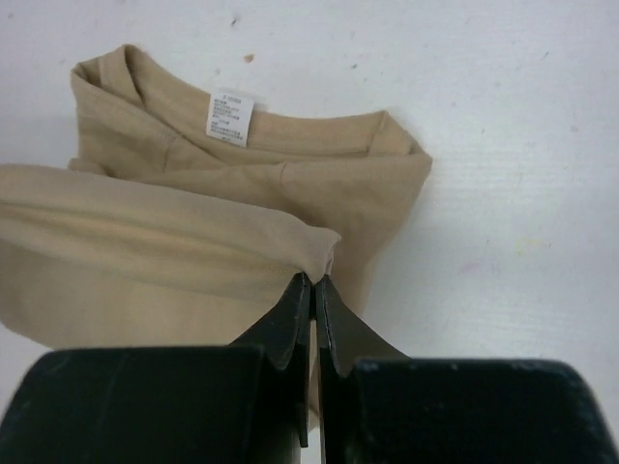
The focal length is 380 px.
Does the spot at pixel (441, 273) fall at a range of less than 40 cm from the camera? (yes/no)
Yes

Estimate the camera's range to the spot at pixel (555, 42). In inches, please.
8.5 in

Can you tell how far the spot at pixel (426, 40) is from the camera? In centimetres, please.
23.0 cm

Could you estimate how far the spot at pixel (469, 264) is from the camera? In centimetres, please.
23.9 cm

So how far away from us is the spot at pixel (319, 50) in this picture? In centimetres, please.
24.4 cm

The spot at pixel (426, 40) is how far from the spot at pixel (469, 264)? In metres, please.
0.141 m

